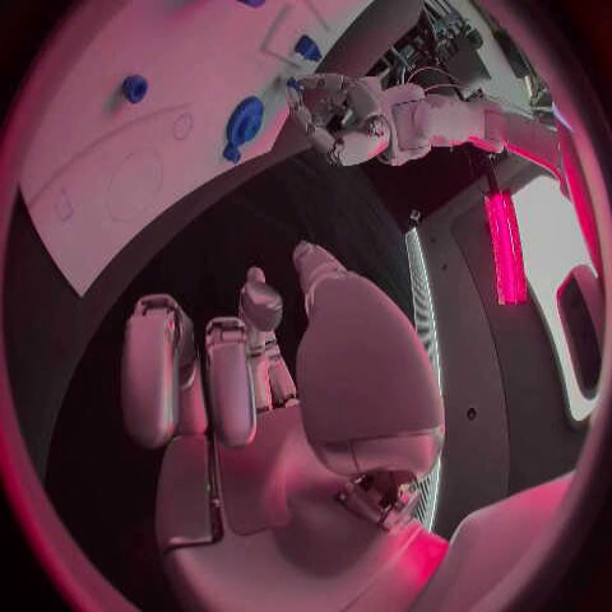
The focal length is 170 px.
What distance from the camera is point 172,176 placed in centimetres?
14.1

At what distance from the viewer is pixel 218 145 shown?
6.87 inches

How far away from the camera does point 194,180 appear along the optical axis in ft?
0.593

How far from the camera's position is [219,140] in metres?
0.169

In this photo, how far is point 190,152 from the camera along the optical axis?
5.54 inches

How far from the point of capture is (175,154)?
12.3cm
